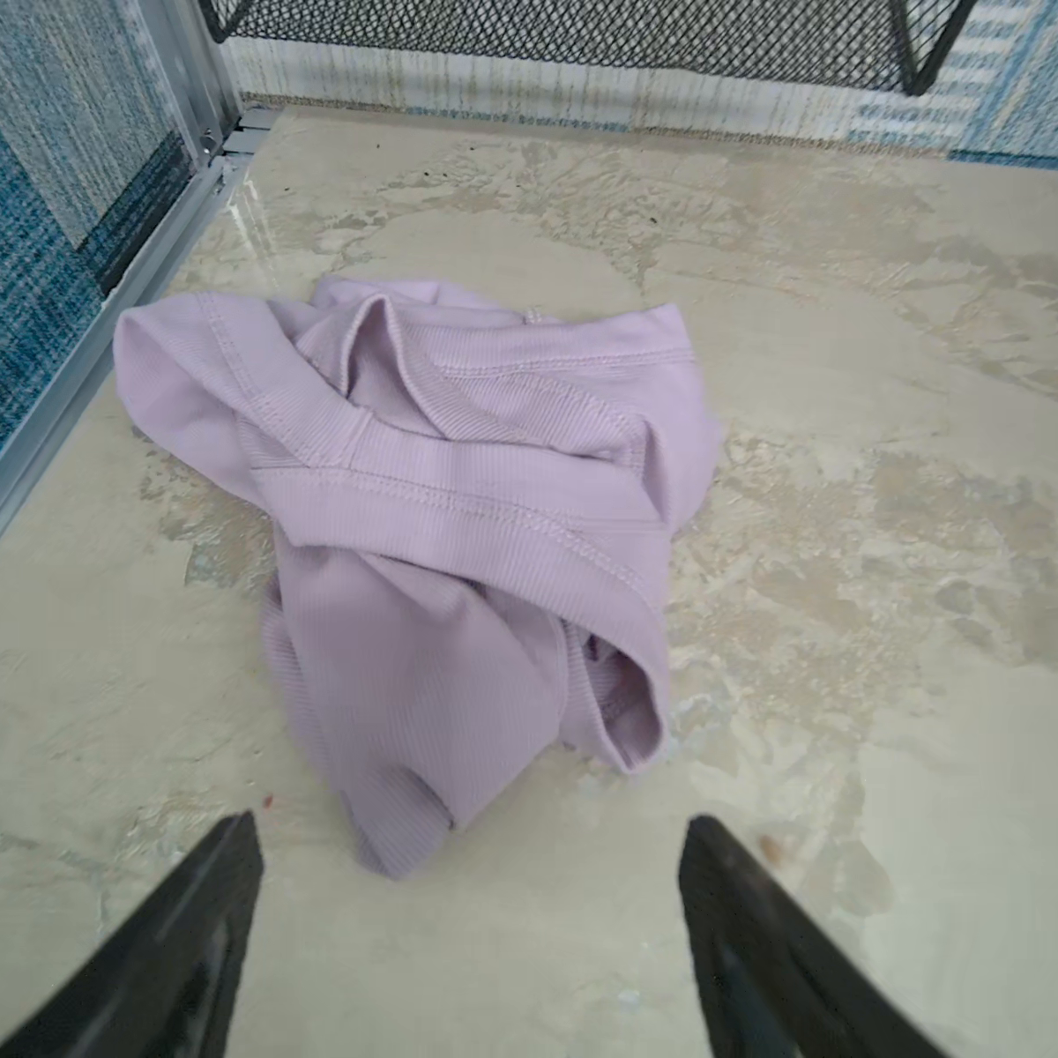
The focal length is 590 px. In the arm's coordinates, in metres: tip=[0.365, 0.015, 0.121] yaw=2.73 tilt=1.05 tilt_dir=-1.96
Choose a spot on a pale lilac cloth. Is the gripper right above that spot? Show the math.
Pale lilac cloth: pixel (473, 453)
Where the gripper would land: (473, 893)
Error right in the image ≈ 0.002 m
Error up in the image ≈ 0.113 m
Image right, in the arm's axes = (cos(yaw), sin(yaw)) = (cos(2.73), sin(2.73)) = (-0.916, 0.400)
Image up, in the arm's axes = (-sin(yaw), cos(yaw)) = (-0.400, -0.916)
Move = error right * image right + error up * image up = 0.002 * (-0.916, 0.400) + 0.113 * (-0.400, -0.916) = (-0.047, -0.103) m
Goal = tip + move = (0.365, 0.015) + (-0.047, -0.103) = (0.318, -0.088) m
Distance to move = sqrt((-0.047)^2 + (-0.103)^2) = 0.113 m
Lined up (within 0.02 m)? 0.113 >= 0.02, so no
